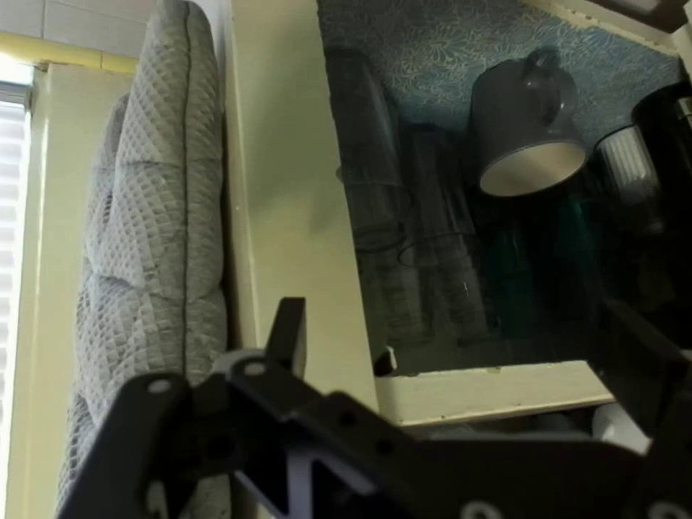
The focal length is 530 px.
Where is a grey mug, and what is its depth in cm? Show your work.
Position in the image: (522, 122)
Edges: (511, 59), (538, 191)
Size in the image = √((538 − 511)² + (191 − 59)²) = 135 px
Physical size ≈ 12.7 cm
Distance from the camera = focal length × physical size ÷ size in the image = 530 × 12.7 ÷ 135 = 49.9 cm
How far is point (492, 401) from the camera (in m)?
0.252
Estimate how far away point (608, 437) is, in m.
0.464
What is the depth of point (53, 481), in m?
0.408
